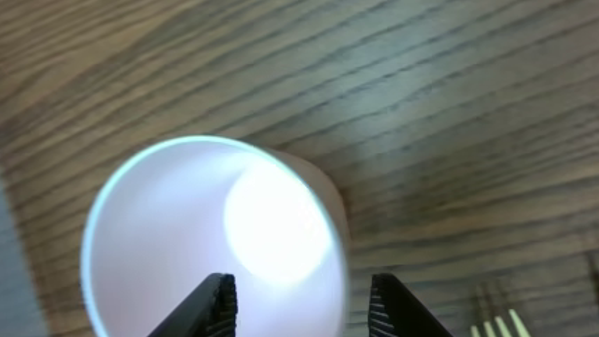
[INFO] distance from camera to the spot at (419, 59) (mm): 187
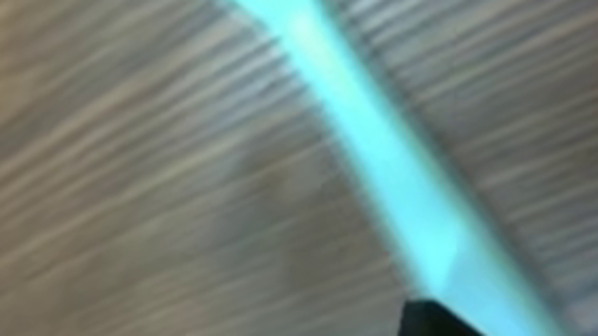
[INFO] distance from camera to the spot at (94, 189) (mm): 176
